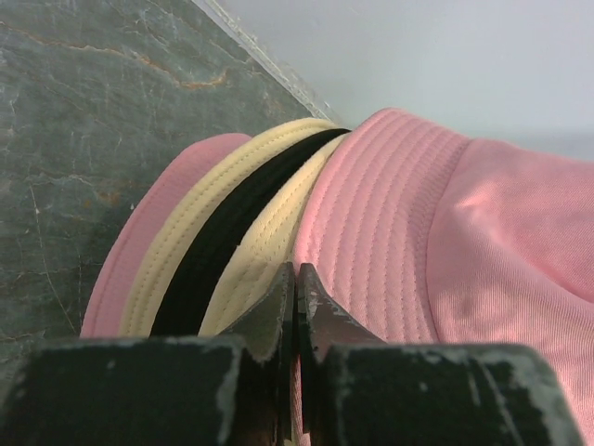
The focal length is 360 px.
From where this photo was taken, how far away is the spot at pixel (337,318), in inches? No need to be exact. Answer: about 4in
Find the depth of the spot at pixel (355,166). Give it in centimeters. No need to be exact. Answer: about 17cm
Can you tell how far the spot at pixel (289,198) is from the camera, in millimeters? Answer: about 158mm
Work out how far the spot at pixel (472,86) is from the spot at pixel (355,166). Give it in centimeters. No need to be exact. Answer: about 44cm
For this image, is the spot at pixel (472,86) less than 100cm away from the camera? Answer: yes
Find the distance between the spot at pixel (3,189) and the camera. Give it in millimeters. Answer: about 252mm
